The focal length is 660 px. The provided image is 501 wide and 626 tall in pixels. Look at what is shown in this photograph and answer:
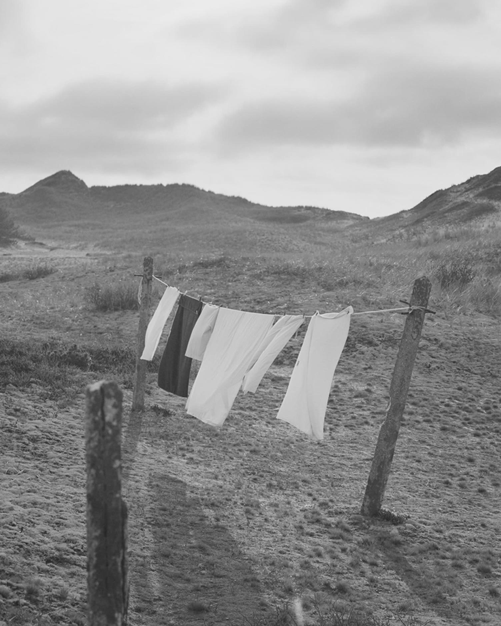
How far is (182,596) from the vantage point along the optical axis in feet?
17.5

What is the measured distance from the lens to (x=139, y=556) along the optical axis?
590 centimetres

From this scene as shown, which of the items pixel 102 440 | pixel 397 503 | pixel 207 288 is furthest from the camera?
pixel 207 288

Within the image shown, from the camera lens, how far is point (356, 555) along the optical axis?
6444 millimetres

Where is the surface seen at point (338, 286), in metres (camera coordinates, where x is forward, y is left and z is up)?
(19.24, -2.55, 0.76)

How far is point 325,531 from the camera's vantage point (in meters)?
7.01

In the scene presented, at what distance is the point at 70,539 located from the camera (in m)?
5.84

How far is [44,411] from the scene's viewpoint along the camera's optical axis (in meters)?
9.33

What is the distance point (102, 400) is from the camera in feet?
10.1

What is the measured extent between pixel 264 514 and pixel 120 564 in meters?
4.32

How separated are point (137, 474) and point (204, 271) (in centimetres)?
1524

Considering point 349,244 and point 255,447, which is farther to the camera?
point 349,244

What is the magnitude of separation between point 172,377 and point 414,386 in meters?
5.49

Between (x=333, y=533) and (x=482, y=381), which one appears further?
(x=482, y=381)

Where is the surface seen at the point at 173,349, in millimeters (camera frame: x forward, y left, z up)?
(9412, 1094, -512)

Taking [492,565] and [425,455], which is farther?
[425,455]

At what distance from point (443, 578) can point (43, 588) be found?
11.6ft

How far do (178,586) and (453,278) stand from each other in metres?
16.2

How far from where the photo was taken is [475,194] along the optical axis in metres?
57.9

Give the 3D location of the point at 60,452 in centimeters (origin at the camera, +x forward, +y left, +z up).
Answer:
(800, 229, -168)

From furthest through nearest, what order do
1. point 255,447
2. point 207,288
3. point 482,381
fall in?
point 207,288, point 482,381, point 255,447

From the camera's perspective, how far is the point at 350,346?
14.9 meters

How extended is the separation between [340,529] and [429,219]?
1939 inches
